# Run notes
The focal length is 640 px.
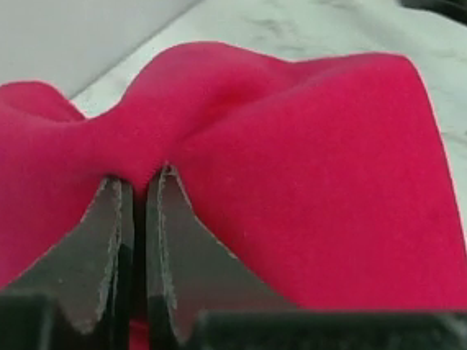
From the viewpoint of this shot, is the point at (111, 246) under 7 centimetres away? no
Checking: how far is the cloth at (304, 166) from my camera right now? It's roughly 16.5 centimetres from the lens.
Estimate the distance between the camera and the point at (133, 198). That's 12.6 centimetres.
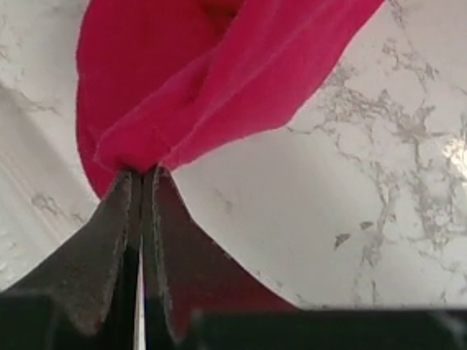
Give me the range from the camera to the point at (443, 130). 47.4 centimetres from the camera.
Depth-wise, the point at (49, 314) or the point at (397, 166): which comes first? Closer: the point at (49, 314)
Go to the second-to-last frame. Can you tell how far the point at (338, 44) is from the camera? About 71.6 centimetres from the camera.
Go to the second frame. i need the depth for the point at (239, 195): That's 47.5 centimetres.
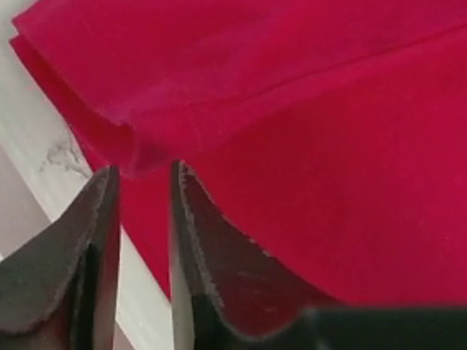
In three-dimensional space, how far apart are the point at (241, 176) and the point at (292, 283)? It comes to 16.0 centimetres.
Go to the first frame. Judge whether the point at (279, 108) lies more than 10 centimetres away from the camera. yes
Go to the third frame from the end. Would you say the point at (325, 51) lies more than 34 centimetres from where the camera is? yes
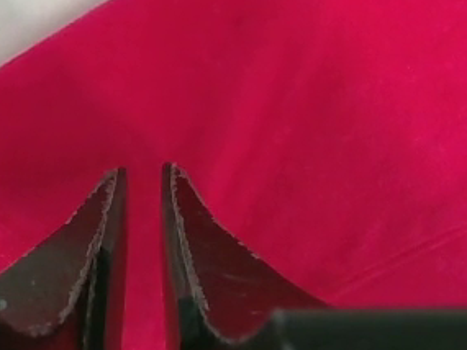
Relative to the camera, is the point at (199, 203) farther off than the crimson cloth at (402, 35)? no
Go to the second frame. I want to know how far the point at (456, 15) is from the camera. I'd say 47.6 centimetres.
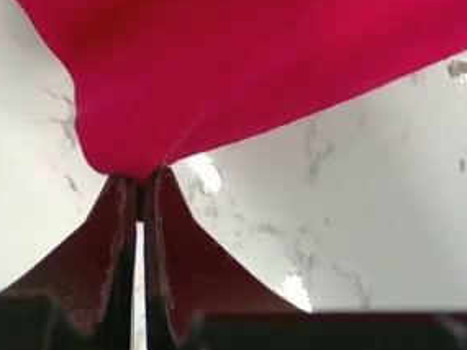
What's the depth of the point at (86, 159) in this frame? That's 22.4 centimetres.
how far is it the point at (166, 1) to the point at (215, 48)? Just about 2.3 centimetres.
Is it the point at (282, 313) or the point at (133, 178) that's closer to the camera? The point at (282, 313) is the nearer one.
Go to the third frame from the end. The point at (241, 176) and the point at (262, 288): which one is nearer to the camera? That's the point at (262, 288).
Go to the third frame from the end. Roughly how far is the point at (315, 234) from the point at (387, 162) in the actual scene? My estimate is 3.8 centimetres.
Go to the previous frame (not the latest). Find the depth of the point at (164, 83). Its depth is about 15.6 centimetres.
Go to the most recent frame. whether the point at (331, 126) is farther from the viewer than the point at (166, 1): yes
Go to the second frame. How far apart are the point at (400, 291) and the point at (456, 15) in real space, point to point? About 20.1 centimetres.
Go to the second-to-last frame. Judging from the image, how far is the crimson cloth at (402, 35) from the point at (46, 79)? approx 8.7 centimetres
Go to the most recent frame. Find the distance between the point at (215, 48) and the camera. That's 19.8 centimetres.
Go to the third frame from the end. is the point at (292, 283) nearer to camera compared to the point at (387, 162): yes
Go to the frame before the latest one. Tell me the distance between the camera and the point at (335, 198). 17.3 centimetres.
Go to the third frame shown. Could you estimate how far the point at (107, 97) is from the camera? Somewhere near 23.4 centimetres.
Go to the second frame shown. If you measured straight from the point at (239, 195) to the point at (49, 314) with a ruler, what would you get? Best guess: 44.0 centimetres.
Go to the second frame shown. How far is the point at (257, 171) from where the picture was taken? Depth: 47.5 centimetres.
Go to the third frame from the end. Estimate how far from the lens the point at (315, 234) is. Depth: 25.2 centimetres.
